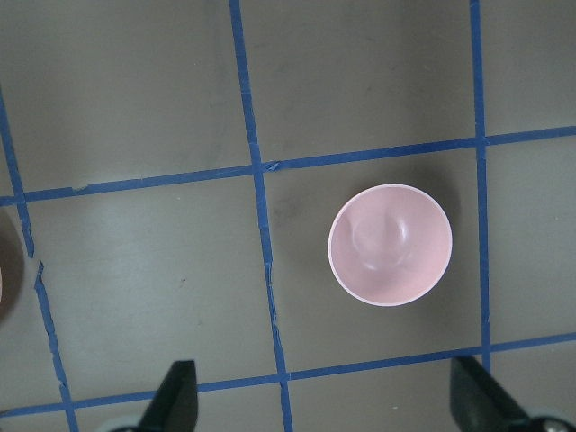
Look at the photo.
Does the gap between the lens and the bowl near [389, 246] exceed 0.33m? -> Yes.
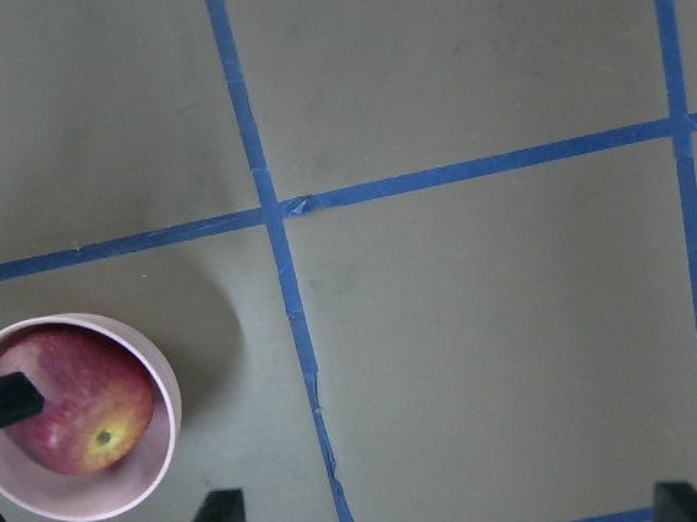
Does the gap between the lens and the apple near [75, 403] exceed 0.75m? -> No.
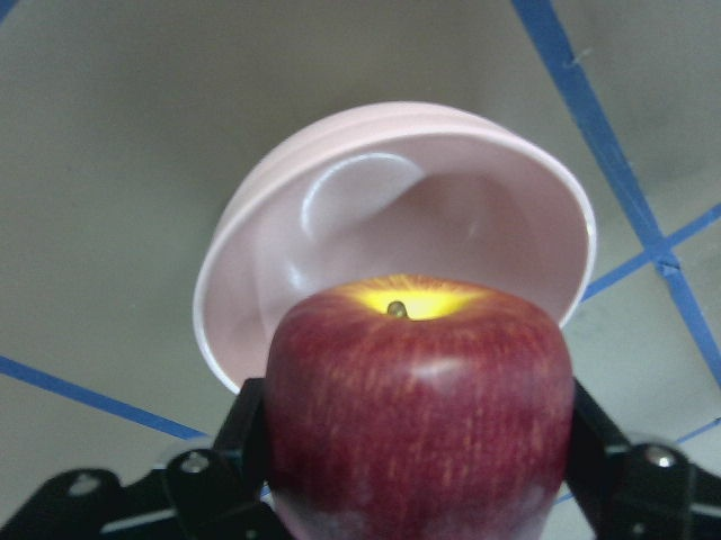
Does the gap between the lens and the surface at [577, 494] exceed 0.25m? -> No.
